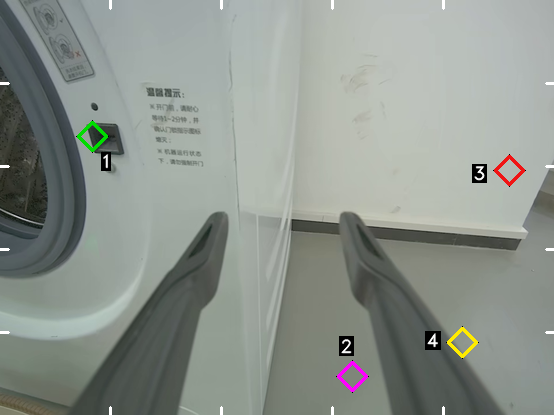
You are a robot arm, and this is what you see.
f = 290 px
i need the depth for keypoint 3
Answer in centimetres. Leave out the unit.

74.2

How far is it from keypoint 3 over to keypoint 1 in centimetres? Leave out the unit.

93.1

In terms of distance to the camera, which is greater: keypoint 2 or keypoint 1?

keypoint 2

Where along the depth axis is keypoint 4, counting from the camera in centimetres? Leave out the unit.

56.9

